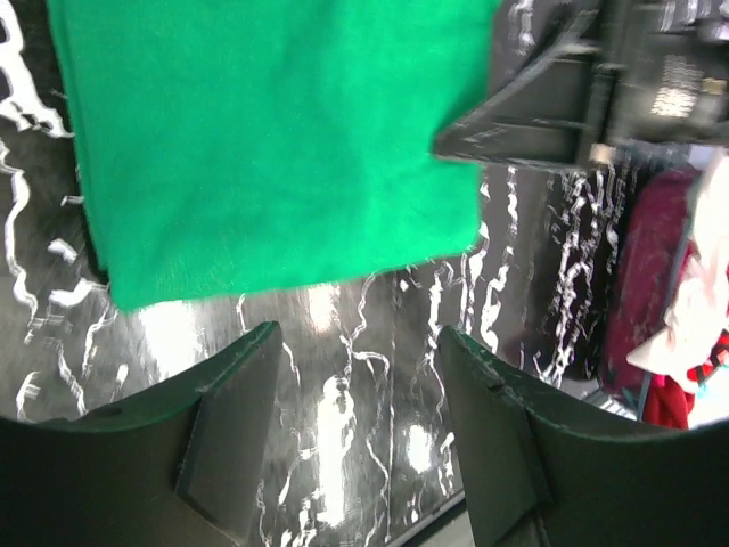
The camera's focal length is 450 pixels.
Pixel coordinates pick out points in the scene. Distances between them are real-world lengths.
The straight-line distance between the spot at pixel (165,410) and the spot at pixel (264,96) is 17.6 centimetres.
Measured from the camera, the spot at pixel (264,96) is 21.2 centimetres away.
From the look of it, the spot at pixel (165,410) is 7.5 centimetres from the camera.
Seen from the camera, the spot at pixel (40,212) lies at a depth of 18.4 centimetres.
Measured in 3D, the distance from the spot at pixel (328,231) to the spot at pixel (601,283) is 42.5 centimetres.
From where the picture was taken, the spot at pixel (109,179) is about 18.6 centimetres away.
